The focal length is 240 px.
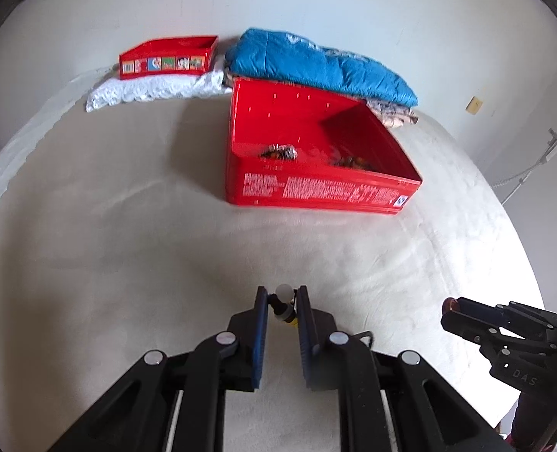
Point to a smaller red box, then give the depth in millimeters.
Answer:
[167,58], 385 millimeters

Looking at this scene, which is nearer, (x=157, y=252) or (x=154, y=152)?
(x=157, y=252)

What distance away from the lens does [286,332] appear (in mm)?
190

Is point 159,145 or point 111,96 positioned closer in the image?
point 159,145

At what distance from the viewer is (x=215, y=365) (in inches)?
2.52

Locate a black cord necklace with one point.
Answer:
(284, 309)

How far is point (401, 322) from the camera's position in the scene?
215 mm

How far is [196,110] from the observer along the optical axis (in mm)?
371

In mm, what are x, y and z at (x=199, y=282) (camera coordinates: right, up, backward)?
(-71, -50, -200)

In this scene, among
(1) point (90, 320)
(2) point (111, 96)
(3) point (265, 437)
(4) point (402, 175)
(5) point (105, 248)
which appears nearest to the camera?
(3) point (265, 437)

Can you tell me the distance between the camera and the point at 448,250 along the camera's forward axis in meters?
0.302

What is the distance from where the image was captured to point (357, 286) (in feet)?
0.759

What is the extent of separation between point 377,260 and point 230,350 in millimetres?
227

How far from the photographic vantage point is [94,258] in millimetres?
184

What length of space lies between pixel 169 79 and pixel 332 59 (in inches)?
14.34

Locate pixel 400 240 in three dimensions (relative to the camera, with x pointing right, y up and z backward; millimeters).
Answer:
(164, -18, -287)

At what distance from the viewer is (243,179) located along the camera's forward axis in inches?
9.07

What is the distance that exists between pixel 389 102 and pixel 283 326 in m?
0.575

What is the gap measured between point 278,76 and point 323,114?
0.132 metres
